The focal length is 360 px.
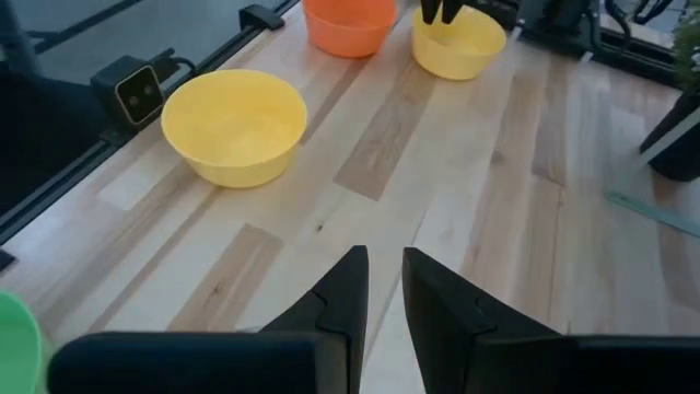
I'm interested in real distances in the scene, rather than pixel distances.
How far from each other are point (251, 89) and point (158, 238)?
0.162 metres

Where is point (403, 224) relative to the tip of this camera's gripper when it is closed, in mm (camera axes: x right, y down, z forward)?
(37, 2, 209)

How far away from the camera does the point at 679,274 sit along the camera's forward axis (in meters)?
0.324

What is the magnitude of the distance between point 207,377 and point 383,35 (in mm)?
462

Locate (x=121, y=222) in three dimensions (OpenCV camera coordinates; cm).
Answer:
(-18.3, 1.6, 28.4)

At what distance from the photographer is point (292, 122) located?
1.104ft

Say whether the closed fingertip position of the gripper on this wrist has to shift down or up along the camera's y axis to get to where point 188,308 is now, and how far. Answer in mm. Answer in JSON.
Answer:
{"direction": "down", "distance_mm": 57}

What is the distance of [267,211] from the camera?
0.307 metres

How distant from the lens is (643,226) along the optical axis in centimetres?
35.4

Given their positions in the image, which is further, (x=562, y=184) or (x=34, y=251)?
(x=562, y=184)

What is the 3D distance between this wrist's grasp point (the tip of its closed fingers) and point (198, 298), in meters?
0.198

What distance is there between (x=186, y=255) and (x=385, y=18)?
0.372 m

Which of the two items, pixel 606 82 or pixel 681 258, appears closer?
pixel 681 258

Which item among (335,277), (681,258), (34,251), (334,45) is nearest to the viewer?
(335,277)

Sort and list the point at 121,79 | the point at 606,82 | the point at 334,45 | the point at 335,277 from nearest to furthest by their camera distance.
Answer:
the point at 335,277 < the point at 121,79 < the point at 334,45 < the point at 606,82

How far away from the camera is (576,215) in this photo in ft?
1.149

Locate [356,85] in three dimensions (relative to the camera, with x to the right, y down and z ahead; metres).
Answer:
(0.008, -0.138, 0.423)

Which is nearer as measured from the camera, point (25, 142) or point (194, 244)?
point (194, 244)

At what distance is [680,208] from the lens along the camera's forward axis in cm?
37.5

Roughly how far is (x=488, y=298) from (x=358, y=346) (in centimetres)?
2.8

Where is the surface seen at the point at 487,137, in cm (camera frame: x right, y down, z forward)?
(15.5, -7.3, 40.1)

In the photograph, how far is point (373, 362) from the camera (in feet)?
0.811

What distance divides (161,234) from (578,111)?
19.55 inches

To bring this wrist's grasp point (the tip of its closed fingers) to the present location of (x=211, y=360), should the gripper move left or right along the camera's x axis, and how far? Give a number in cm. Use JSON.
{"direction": "left", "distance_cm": 2.5}

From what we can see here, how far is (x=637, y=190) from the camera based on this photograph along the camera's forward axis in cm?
38.1

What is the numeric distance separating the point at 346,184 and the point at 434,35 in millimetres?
279

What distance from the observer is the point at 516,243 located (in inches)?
12.67
